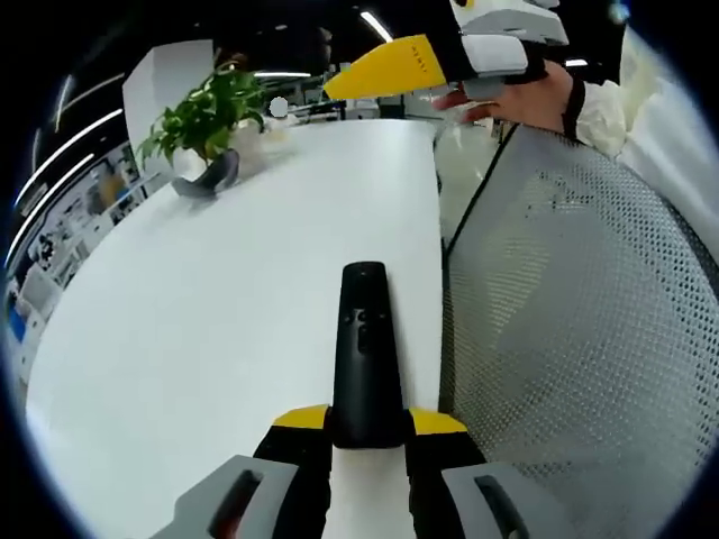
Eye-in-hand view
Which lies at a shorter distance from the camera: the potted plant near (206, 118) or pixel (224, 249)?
That's pixel (224, 249).
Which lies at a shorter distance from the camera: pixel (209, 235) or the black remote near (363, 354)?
That's the black remote near (363, 354).
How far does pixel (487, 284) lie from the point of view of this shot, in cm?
17.1 cm.
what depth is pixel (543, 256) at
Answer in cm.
12.3 cm, roughly.
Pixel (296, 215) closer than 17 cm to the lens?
No
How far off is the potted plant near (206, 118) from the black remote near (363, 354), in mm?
My estimate is 584 mm.
